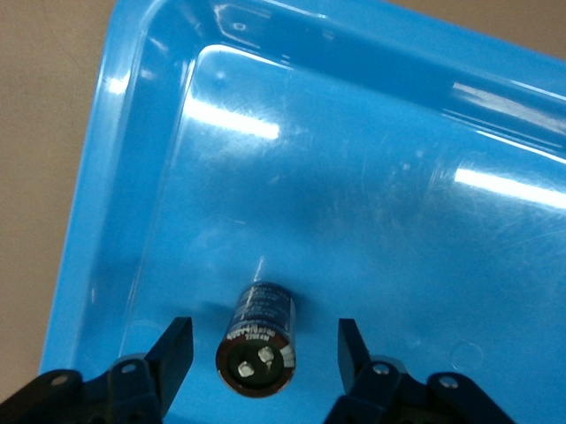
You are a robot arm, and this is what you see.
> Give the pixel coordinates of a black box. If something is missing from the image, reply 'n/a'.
n/a
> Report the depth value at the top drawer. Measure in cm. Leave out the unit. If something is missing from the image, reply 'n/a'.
n/a
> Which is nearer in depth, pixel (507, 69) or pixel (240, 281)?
pixel (507, 69)
